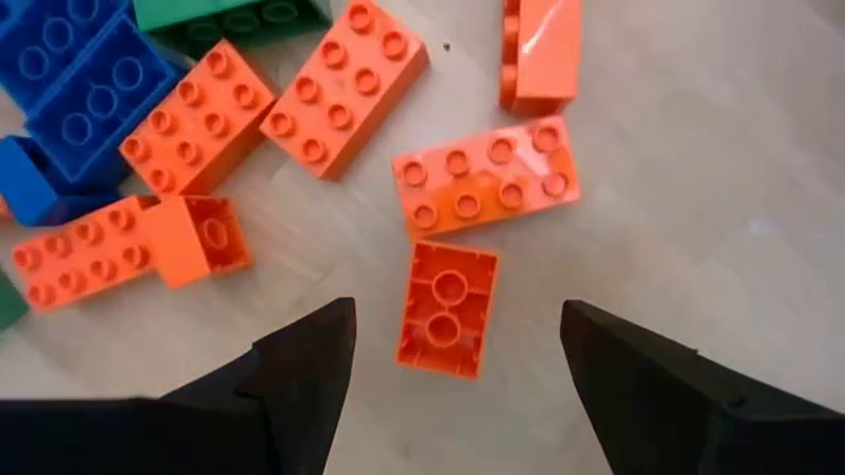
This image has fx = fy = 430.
**Question:** Relative to where the hand is now, is the larger blue brick at 48,27 left or right?
**Answer:** left

**Question:** Could you work out how far sideways the hand has to go to line up with the orange block at 194,139 (inches)? A rough figure will do. Use signs: + is right.
**Answer:** -4

**Question:** How far away along the pointing direction is the larger blue brick at 48,27 from the gripper fingertips (inches)? A rough figure will do.
**Answer:** 3

**Question:** Along the approach vector, what's the offset from the TCP to the green block at 189,24 (inches)? A rough figure will do.
**Answer:** 3

**Question:** How far are the tips of the gripper jaws from the blue block at 122,77 (inches)? A rough figure will do.
**Answer:** 6

**Question:** Along the gripper's axis, how far is the orange block at 194,139 ahead of the jaws (inches)? A rough figure will do.
**Answer:** 3

**Question:** From the wrist camera, does the green block at 189,24 show up left or right of the gripper?
**Answer:** left

**Question:** I'm the arm. In my wrist camera, how far is the green block at 189,24 above or below where I'm pointing (inches)? A rough figure will do. Use signs: + is up.
**Answer:** +3

